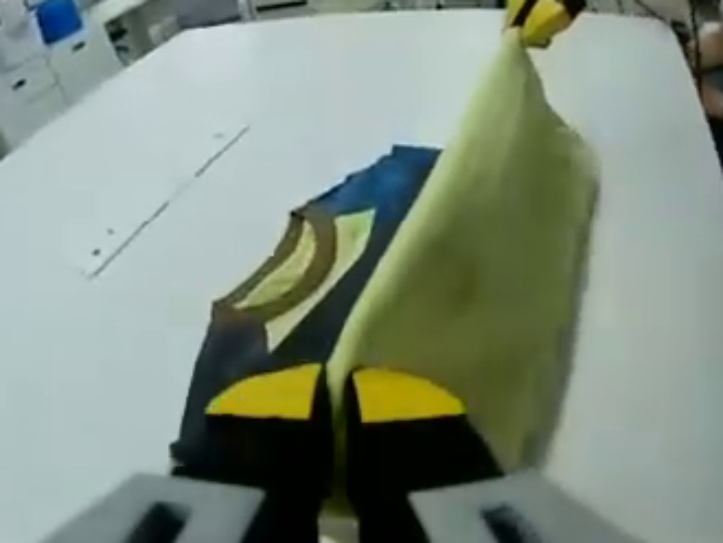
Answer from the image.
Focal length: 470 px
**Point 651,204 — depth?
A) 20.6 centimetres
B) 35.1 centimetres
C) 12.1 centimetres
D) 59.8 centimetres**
B

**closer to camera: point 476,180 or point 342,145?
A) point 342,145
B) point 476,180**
B

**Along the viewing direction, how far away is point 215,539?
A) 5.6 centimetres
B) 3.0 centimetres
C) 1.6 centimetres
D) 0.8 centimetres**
A

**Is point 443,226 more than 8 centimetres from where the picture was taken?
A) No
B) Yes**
B

